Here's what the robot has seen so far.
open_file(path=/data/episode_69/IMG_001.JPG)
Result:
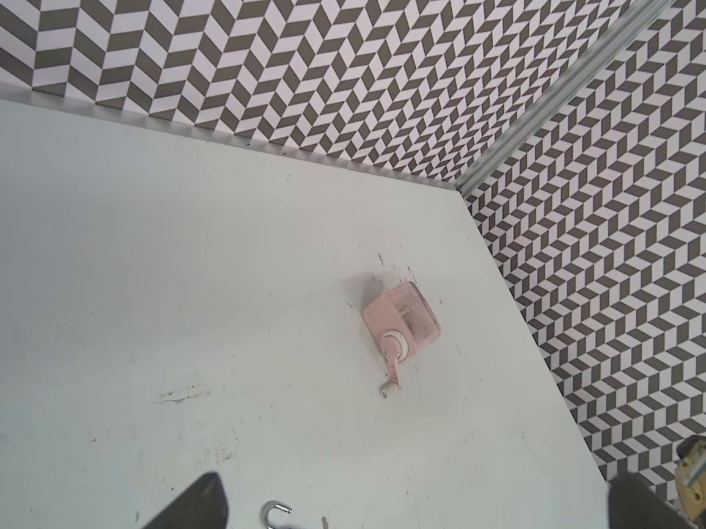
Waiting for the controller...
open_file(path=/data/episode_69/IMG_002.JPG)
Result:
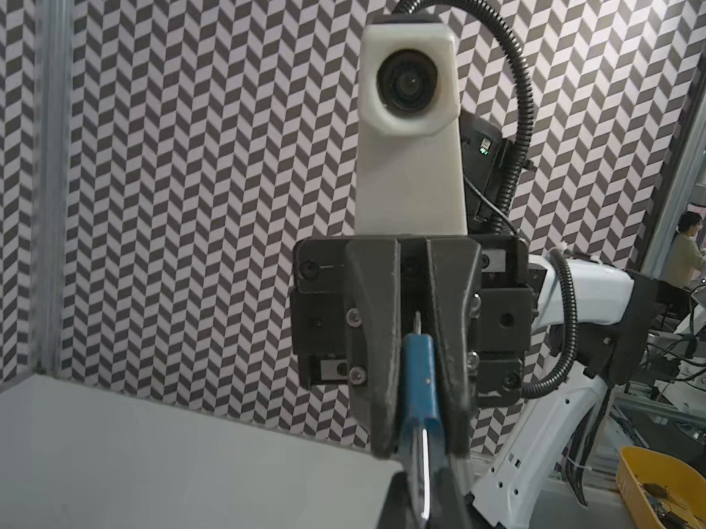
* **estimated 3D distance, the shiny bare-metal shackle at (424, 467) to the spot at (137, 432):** 72.9 centimeters.
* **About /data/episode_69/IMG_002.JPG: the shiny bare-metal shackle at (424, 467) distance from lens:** 8.6 centimeters.
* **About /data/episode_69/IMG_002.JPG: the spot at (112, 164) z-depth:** 75.0 centimeters.
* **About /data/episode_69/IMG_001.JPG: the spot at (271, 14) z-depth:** 45.5 centimeters.
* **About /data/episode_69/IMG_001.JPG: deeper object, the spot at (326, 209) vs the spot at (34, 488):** The spot at (326, 209).
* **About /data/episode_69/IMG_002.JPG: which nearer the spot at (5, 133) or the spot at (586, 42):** The spot at (586, 42).
